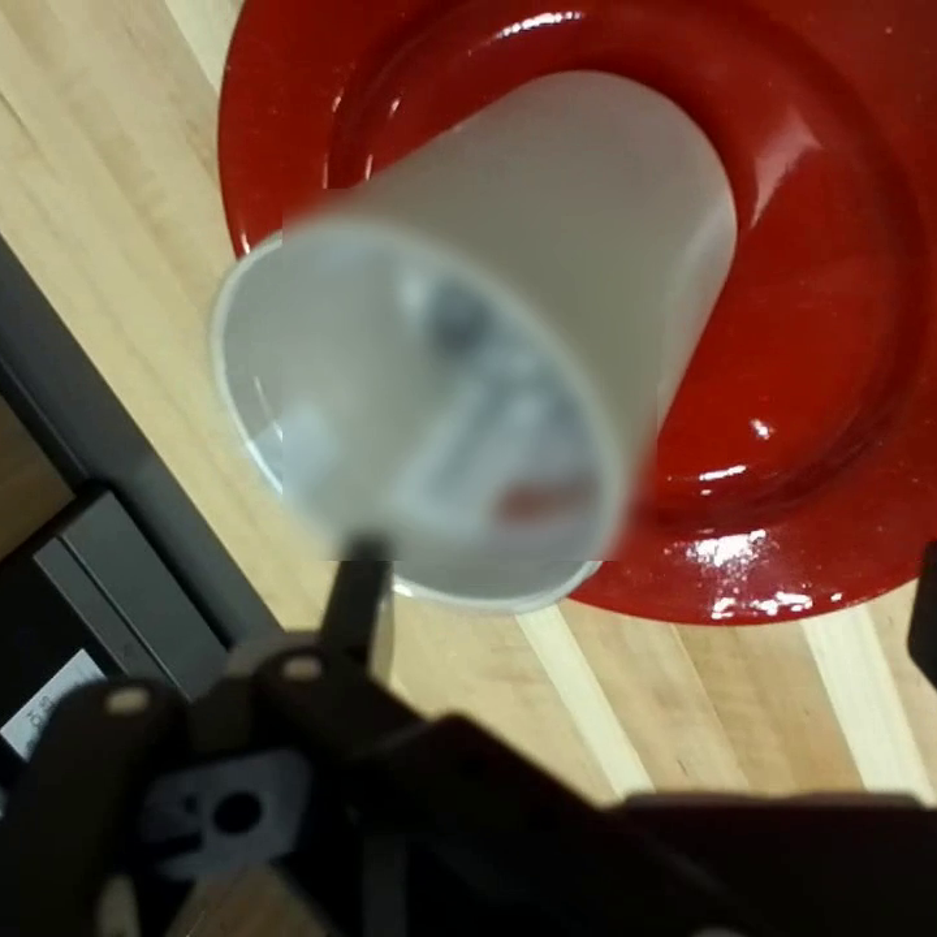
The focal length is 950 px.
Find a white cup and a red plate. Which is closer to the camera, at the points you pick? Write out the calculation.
White cup: at (538, 297), depth ~ 17.3 cm
Red plate: at (885, 366), depth ~ 26.6 cm
Compare the depths: 17.3 < 26.6
Closer: white cup
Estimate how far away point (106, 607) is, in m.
2.540
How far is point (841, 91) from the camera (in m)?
0.229
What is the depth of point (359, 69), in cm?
28.2
